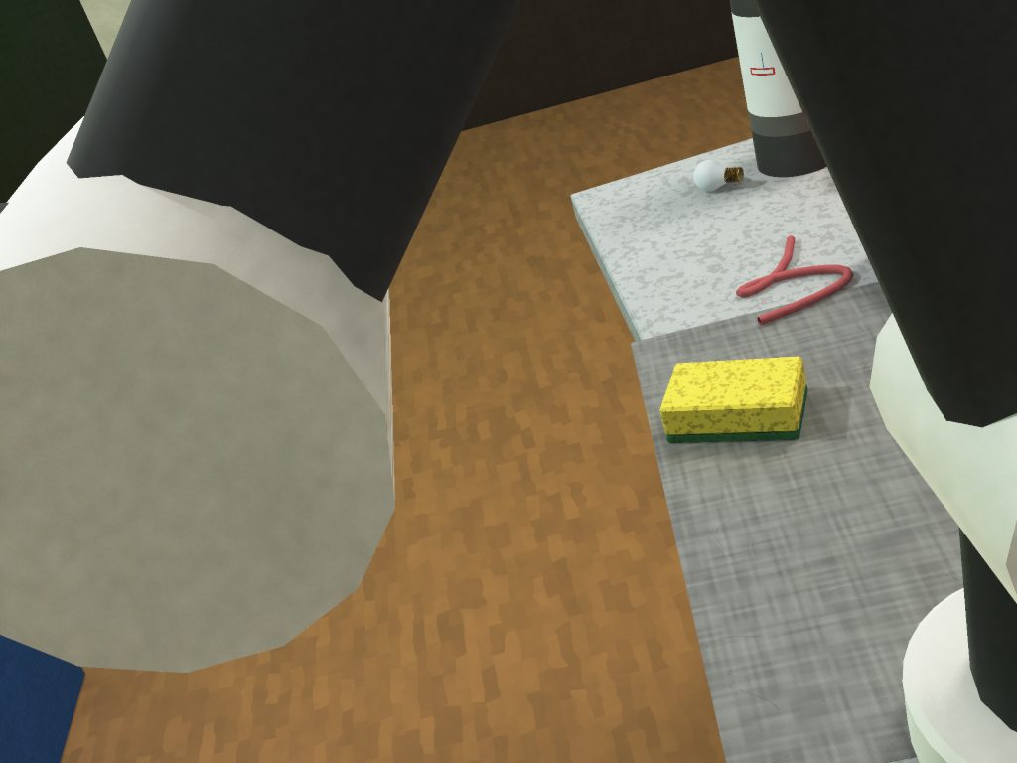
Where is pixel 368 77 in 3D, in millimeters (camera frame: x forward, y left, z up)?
(227, 29, 62)

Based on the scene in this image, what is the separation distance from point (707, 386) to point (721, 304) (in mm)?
158

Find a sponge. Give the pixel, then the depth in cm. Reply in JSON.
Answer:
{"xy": [735, 400], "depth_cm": 70.0}

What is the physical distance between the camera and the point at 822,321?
0.801 meters

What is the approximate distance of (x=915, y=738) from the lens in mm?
476

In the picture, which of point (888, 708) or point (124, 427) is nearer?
point (124, 427)

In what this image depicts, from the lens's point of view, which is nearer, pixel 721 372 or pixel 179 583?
pixel 179 583

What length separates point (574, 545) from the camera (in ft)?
5.929

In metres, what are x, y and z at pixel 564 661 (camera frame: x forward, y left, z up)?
(1.601, -0.081, -0.404)

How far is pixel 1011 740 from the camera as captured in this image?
1.454 ft

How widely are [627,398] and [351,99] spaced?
191.7cm

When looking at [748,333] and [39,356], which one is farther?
[748,333]

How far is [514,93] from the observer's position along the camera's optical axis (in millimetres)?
3685

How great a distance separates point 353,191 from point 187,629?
0.102m

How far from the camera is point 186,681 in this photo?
5.867 feet

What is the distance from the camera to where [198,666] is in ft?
0.818

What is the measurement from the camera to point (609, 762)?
1.432 metres

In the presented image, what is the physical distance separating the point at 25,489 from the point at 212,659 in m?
0.057
